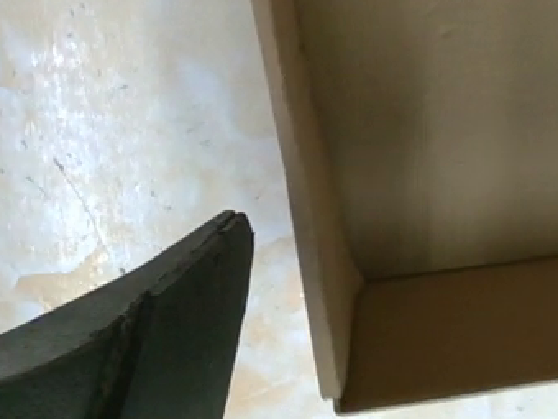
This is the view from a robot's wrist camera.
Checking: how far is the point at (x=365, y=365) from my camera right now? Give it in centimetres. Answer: 18.9 centimetres
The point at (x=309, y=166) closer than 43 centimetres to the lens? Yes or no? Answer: yes
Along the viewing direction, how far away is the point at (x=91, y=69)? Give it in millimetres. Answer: 216 millimetres
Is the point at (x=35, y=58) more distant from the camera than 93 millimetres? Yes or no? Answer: yes
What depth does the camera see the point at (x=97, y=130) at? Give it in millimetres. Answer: 222 millimetres
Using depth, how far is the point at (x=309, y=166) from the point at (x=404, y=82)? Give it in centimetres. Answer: 4.5 centimetres
